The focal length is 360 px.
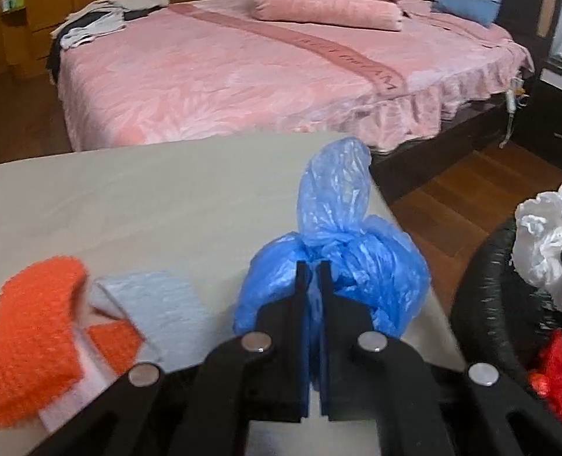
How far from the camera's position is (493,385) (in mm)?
61

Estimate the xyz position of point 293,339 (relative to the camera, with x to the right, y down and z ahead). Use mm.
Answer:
(3, 28, 87)

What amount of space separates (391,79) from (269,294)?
2.897ft

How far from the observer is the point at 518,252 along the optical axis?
0.147 meters

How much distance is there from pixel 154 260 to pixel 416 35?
1.372 m

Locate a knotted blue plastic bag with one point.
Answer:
(339,270)

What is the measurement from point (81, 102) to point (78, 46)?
527mm

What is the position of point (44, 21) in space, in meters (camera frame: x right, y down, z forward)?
(-2.016, -1.596, 2.106)

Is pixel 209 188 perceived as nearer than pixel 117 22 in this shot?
Yes

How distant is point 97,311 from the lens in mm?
260

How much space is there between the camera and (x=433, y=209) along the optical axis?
1142 millimetres

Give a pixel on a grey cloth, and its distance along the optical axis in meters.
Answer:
(159, 305), 0.244 meters

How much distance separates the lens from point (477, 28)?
1351 mm

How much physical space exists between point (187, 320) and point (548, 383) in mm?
365

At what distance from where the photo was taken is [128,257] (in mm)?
305

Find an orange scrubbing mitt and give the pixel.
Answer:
(25,340)

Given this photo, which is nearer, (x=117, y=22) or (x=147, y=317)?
(x=147, y=317)

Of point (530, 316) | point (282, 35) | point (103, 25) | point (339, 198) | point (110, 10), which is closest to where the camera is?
point (339, 198)

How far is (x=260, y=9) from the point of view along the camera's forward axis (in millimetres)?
1240

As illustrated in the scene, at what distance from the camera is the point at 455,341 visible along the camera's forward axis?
0.254m
